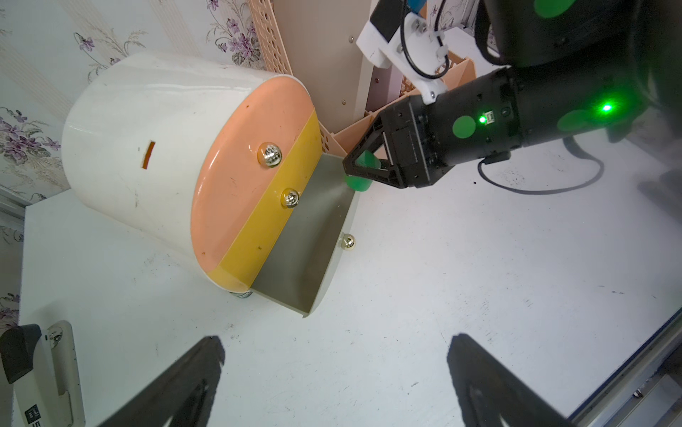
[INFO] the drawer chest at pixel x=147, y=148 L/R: Left.
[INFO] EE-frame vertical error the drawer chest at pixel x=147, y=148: Up 0.042 m.
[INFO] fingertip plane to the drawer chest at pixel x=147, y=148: 0.136 m.
